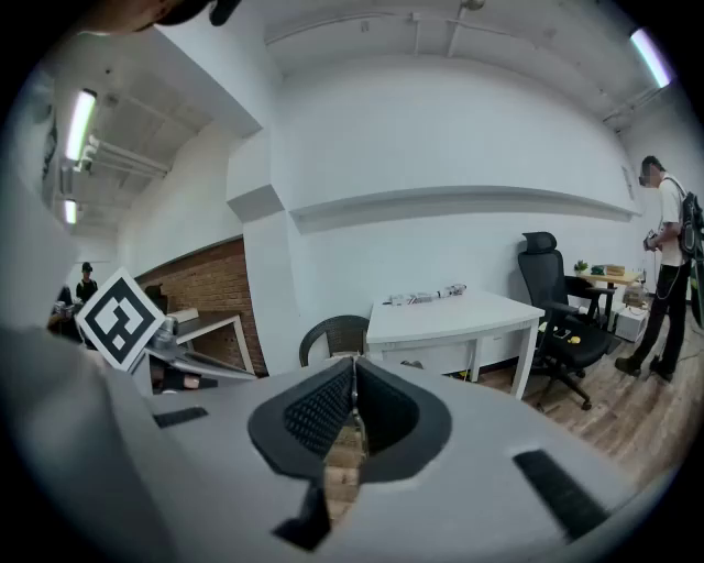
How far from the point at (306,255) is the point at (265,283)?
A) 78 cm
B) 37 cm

B

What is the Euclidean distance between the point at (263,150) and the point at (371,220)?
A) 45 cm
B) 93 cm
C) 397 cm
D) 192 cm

B

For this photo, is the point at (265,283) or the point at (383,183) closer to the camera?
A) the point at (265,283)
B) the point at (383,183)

B

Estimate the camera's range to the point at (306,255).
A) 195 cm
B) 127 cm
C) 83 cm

B

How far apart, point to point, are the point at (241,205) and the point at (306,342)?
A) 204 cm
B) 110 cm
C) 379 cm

B

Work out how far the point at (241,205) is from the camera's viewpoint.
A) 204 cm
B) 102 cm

B

